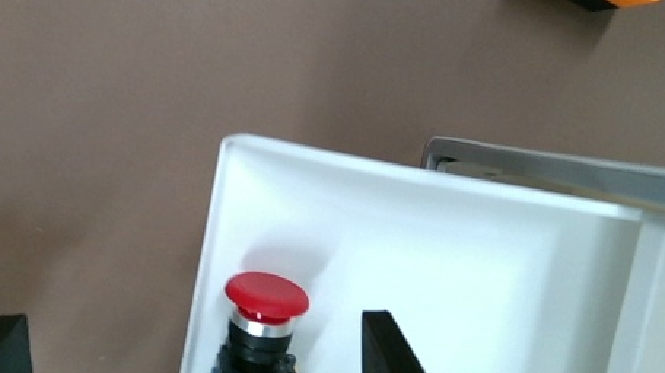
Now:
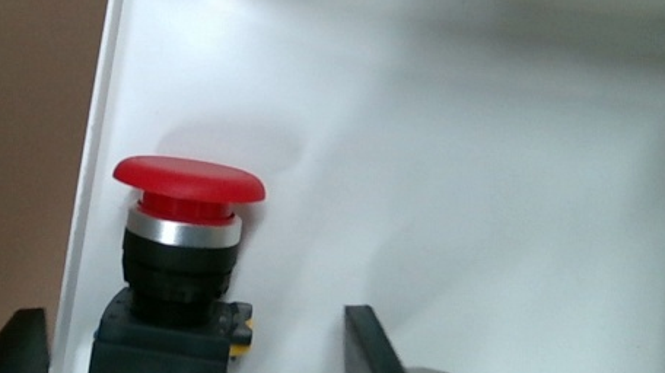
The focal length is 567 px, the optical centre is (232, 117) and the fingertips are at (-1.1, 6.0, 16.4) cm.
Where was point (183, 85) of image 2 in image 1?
[255, 227]
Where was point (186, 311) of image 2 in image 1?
[263, 367]
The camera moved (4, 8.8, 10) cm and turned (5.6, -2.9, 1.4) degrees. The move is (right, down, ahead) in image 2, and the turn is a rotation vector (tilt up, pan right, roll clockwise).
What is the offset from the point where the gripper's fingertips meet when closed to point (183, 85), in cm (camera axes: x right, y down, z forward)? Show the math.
Same point in image 1: (255, 227)
Lens distortion: small
Corrected for the turn = (255, 227) rotated by (-5.6, 2.9, -1.4) degrees = (288, 285)
Parallax in y = 285 - 85 = 200 px
Pixels from centre = 285 - 117 = 168 px
Depth = (focal length * move down - pixels from centre * move ahead) / parallax = (567 * 8.8 - 168 * 10) / 200 = (4989.6 - 1680) / 200 = 3309.6 / 200 = 16.5 cm
Right of the camera = (x - centre x) * depth / focal length = (183 - 232) * 16.5 / 567 = -1.4 cm
Down from the camera = (y - centre y) * depth / focal length = (85 - 117) * 16.5 / 567 = -0.9 cm
From the fingertips = (right, down, depth) - fingertips = (-1.4, -0.9, 16.5) - (-1.1, 6.0, 16.4) = (-0.3, -6.9, 0.1) cm
If I closed now, would that point be between the fingertips? no
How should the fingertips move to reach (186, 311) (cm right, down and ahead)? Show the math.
Same point in image 1: (263, 367)
Lens distortion: small
Corrected for the turn = (263, 367) rotated by (-5.6, 2.9, -1.4) degrees = (301, 436)
Parallax in y = 436 - 311 = 125 px
Pixels from centre = 436 - 117 = 319 px
Depth = (focal length * move down - pixels from centre * move ahead) / parallax = (567 * 8.8 - 319 * 10) / 125 = (4989.6 - 3190) / 125 = 1799.6 / 125 = 14.4 cm
Right of the camera = (x - centre x) * depth / focal length = (186 - 232) * 14.4 / 567 = -1.2 cm
Down from the camera = (y - centre y) * depth / focal length = (311 - 117) * 14.4 / 567 = 4.9 cm
From the fingertips = (right, down, depth) - fingertips = (-1.2, 4.9, 14.4) - (-1.1, 6.0, 16.4) = (-0.1, -1.1, -2.0) cm
If I closed now, would that point be between the fingertips? maybe
